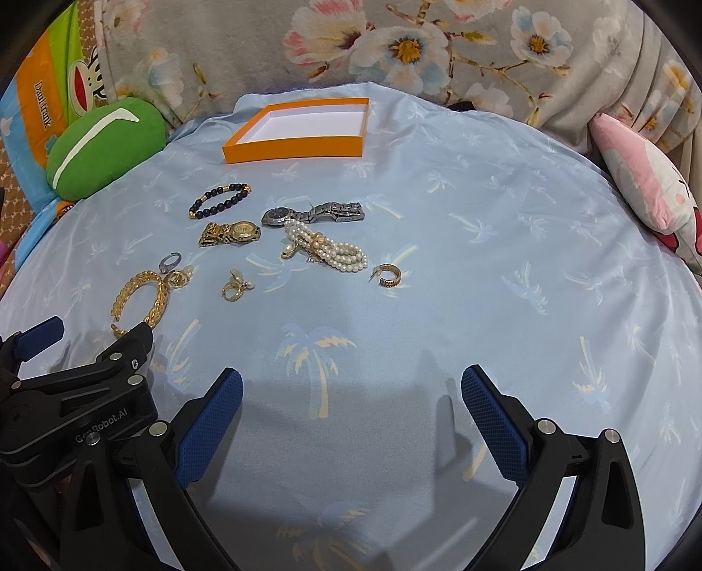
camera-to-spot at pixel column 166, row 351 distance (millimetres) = 139
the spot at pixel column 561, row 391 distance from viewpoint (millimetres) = 118
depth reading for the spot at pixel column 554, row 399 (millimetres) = 116
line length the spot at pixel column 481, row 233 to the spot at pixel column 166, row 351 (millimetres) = 259
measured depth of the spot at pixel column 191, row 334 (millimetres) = 149
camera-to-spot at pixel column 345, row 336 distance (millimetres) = 150
